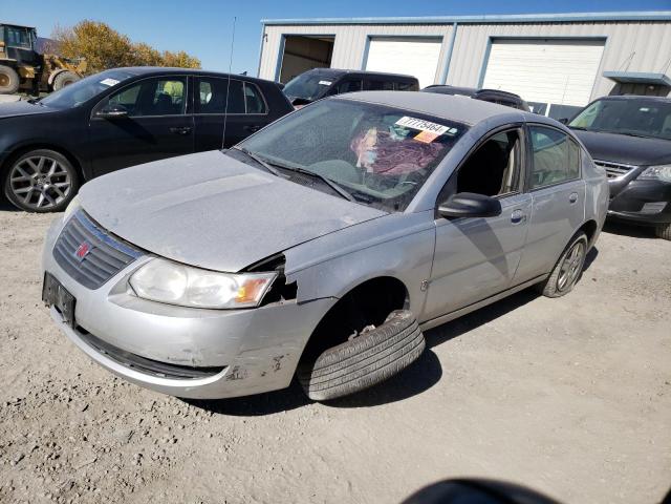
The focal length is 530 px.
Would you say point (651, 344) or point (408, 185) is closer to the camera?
point (408, 185)

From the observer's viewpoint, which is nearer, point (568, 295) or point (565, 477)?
point (565, 477)

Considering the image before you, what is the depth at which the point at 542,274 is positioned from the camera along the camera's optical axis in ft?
14.5

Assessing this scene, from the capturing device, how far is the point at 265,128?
4070 mm

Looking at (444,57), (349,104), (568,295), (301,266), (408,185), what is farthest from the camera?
(444,57)

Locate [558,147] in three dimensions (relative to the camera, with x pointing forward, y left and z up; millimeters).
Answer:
(4207, -1765, 826)

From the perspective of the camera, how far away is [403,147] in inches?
129

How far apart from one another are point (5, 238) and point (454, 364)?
3.90 m

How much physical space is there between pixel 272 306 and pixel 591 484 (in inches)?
70.6

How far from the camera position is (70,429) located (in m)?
2.45

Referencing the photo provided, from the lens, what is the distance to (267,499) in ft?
7.32

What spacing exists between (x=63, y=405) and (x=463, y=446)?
2017 millimetres

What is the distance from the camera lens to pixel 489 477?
2553 mm

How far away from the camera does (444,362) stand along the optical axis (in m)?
3.53

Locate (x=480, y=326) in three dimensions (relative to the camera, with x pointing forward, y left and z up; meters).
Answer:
(4.16, -1.14, -0.58)

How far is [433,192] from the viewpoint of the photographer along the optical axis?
9.92 feet

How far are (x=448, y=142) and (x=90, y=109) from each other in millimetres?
4133

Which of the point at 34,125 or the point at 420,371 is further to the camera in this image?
the point at 34,125

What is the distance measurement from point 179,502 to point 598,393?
105 inches

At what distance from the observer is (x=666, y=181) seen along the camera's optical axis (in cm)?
691

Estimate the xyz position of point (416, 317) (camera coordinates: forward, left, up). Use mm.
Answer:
(3164, -484, -390)

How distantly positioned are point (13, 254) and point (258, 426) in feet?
9.36

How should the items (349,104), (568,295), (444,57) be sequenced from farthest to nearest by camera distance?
1. (444,57)
2. (568,295)
3. (349,104)
